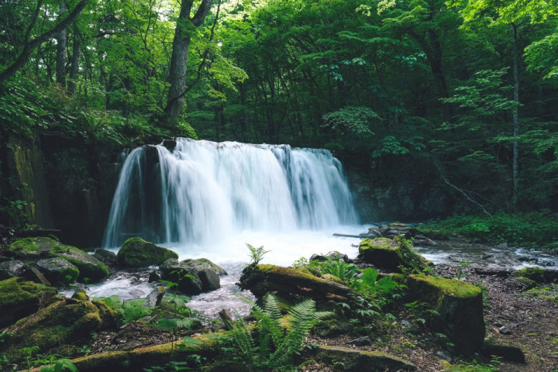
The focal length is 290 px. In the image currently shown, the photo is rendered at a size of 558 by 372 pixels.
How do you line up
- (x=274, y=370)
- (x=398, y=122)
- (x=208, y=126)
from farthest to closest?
(x=208, y=126) > (x=398, y=122) > (x=274, y=370)

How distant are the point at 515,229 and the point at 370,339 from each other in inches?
425

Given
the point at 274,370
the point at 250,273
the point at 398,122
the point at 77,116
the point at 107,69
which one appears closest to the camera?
the point at 274,370

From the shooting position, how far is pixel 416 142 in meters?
16.0

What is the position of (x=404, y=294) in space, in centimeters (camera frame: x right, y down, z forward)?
(180, 157, 412)

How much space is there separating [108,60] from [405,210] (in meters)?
18.1

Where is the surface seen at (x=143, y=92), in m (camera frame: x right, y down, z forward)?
(-6.79, -4.69, 14.37)

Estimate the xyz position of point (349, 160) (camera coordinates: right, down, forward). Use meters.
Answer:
(4.35, -1.55, 17.56)

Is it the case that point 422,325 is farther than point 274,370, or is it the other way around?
point 422,325

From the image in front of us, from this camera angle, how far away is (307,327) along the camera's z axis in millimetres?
2658

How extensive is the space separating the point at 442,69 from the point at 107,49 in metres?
19.0

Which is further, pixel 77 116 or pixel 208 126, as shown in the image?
pixel 208 126

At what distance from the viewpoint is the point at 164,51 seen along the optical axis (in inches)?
589

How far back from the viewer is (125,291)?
5.27m

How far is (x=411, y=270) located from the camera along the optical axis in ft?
18.5

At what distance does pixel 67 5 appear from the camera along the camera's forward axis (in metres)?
8.45

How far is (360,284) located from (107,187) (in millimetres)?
9005

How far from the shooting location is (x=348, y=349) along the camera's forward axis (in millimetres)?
2836

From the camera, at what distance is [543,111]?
16.2 meters

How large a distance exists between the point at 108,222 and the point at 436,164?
53.3 ft

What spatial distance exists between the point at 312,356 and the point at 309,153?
14295 mm

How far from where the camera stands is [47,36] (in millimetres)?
5133

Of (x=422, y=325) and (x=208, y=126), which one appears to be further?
(x=208, y=126)
